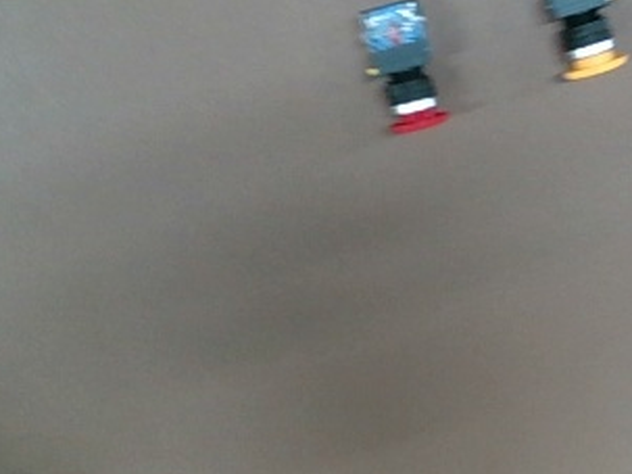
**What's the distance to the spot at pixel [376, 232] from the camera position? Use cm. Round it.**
55 centimetres.

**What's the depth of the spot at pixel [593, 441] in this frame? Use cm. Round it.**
It's 58 centimetres away.

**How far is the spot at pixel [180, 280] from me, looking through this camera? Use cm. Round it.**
The spot at pixel [180, 280] sits about 59 centimetres away.

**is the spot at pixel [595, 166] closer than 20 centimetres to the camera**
No

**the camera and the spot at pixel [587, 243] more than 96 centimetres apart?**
No

